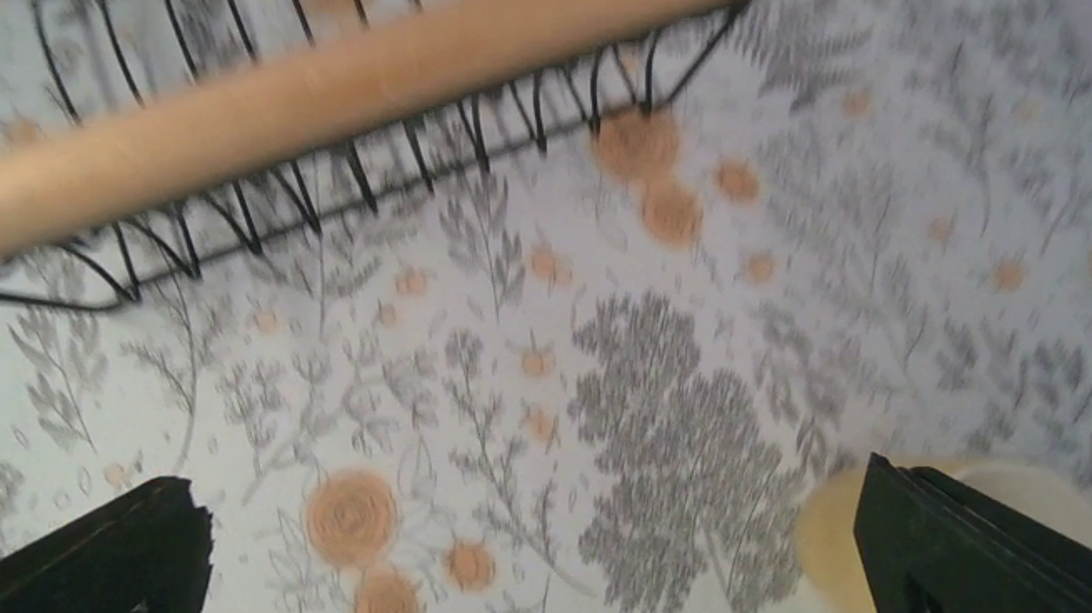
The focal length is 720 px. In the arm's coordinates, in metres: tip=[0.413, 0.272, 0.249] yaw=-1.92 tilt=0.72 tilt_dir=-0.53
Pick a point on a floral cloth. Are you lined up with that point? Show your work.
Floral cloth: pixel (502, 407)
Where the gripper would land if lowered straight down: (475, 468)
Error right in the image ≈ 0.012 m
Error up in the image ≈ 0.027 m
Image right, in the arm's axes = (cos(yaw), sin(yaw)) = (cos(-1.92), sin(-1.92)) = (-0.342, -0.940)
Image up, in the arm's axes = (-sin(yaw), cos(yaw)) = (0.940, -0.342)
Move = error right · image right + error up · image up = 0.012 · (-0.342, -0.940) + 0.027 · (0.940, -0.342) = (0.021, -0.021) m
Goal = tip + move = (0.413, 0.272) + (0.021, -0.021) = (0.434, 0.251) m
Length of the move = √(0.021² + (-0.021)²) = 0.030 m
Lined up (within 0.02 m)? 0.030 ≥ 0.02, so no
